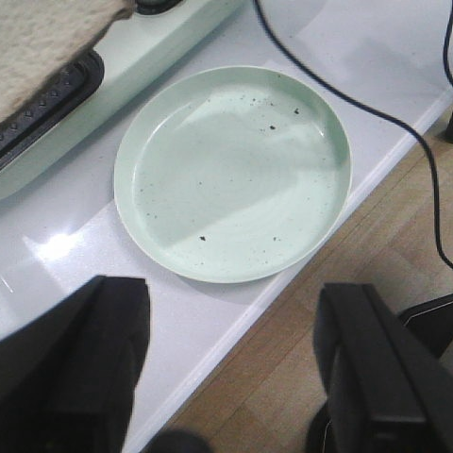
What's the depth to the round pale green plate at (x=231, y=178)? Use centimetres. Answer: It's 37.2 cm away.
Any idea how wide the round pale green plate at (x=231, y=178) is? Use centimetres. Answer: About 18.4 cm.
